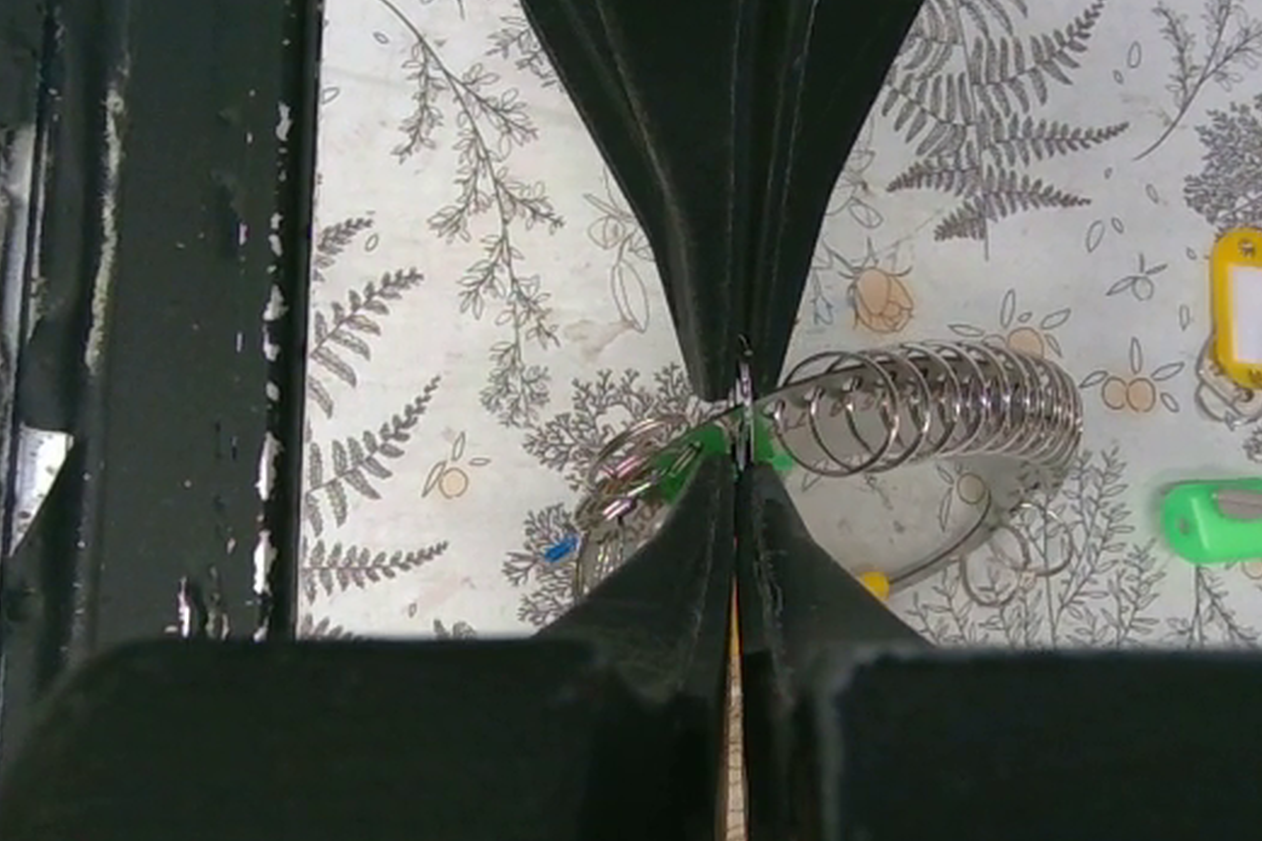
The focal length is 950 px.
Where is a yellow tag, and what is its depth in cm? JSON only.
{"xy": [1253, 340], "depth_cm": 27.1}
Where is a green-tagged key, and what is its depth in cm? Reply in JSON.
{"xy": [1205, 536], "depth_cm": 25.5}
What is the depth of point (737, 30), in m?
0.107
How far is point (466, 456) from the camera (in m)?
0.246
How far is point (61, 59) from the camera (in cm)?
24.4
